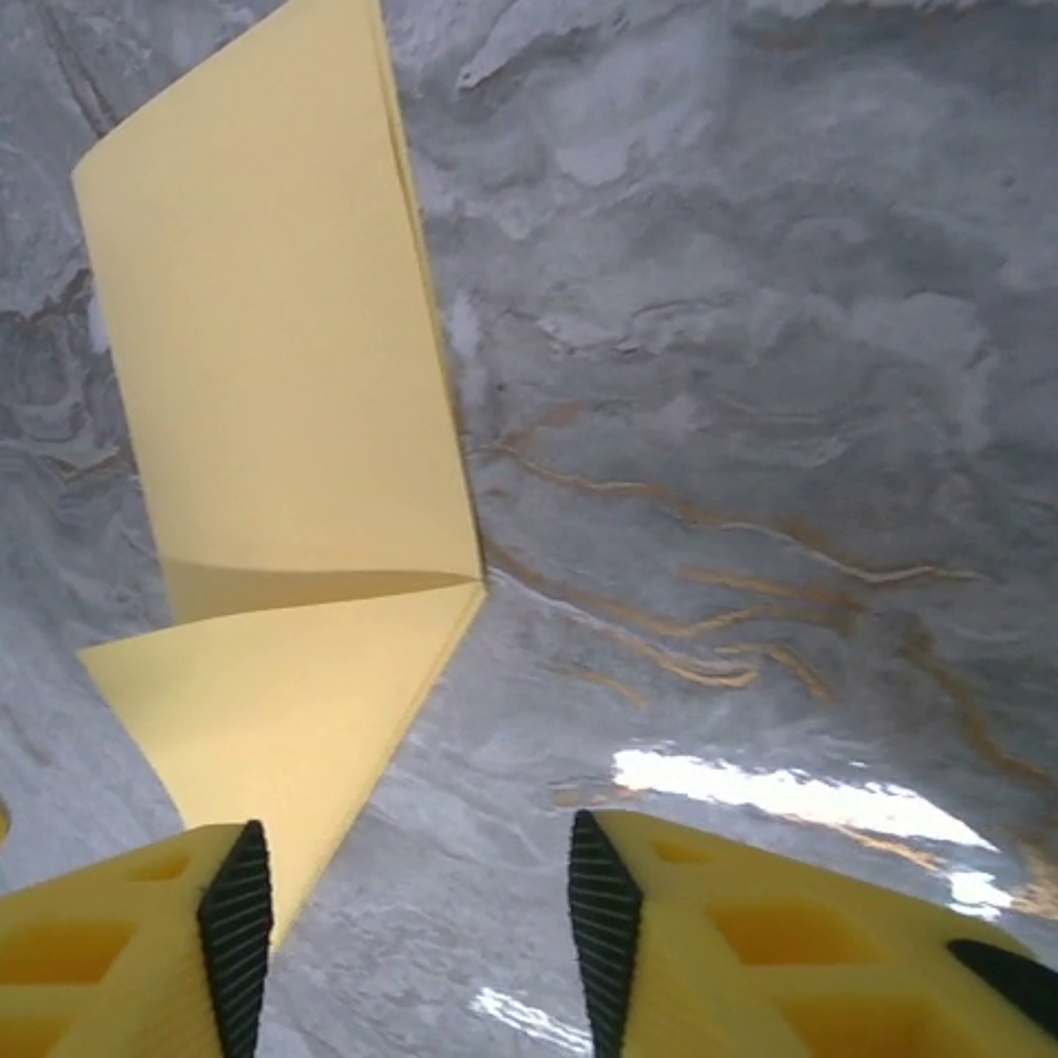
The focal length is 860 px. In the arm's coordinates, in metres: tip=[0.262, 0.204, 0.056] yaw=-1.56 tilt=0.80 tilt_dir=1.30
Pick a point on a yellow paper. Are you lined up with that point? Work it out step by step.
Yellow paper: pixel (252, 219)
Going straight down, the gripper lands at: (630, 721)
Gap right in the image: about -0.077 m
Gap up in the image: about 0.075 m
Image right, in the arm's axes = (cos(yaw), sin(yaw)) = (cos(-1.56), sin(-1.56)) = (0.011, -1.000)
Image up, in the arm's axes = (-sin(yaw), cos(yaw)) = (1.000, 0.011)
Move = gap right * image right + gap up * image up = -0.077 * (0.011, -1.000) + 0.075 * (1.000, 0.011) = (0.074, 0.078) m
Target = tip + move = (0.262, 0.204) + (0.074, 0.078) = (0.336, 0.282) m
Distance to move = sqrt(0.074^2 + 0.078^2) = 0.108 m
Lined up (within 0.02 m)? 0.108 >= 0.02, so no
